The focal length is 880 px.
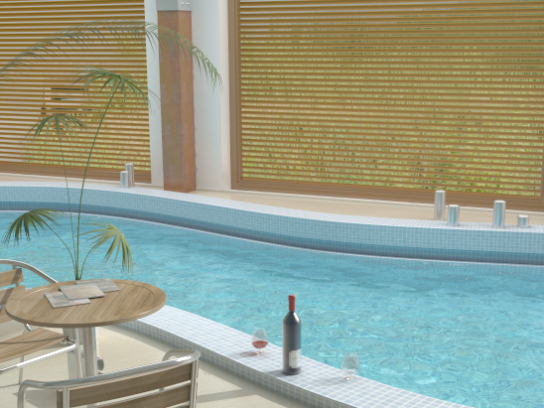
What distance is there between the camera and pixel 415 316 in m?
6.84

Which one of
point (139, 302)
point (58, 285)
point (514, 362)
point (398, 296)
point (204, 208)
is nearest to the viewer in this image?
point (139, 302)

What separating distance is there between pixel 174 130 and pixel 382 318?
4940mm

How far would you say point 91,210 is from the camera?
438 inches

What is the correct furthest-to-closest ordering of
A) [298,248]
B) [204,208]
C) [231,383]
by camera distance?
[204,208], [298,248], [231,383]

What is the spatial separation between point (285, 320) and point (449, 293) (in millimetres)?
3135

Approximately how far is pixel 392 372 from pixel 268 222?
3844mm

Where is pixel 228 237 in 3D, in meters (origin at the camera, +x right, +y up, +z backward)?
(-0.47, -0.37, -9.68)

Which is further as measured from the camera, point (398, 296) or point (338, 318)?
point (398, 296)

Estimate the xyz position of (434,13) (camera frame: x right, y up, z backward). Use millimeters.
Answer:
(1838, 2149, -10120)

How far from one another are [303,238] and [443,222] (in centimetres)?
146

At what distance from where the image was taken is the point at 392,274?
8.09m

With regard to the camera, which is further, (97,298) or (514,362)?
(514,362)

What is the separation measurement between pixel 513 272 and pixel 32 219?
15.3 ft

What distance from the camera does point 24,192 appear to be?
11210mm

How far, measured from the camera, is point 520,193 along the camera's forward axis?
1825 centimetres

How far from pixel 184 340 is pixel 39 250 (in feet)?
14.0

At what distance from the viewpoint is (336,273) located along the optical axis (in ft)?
26.7

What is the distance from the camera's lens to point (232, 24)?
10922 mm

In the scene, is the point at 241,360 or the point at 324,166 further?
the point at 324,166

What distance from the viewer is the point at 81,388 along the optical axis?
3.01 metres

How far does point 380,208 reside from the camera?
9.92m

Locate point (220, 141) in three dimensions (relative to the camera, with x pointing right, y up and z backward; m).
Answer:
(-0.63, 0.77, -11.00)
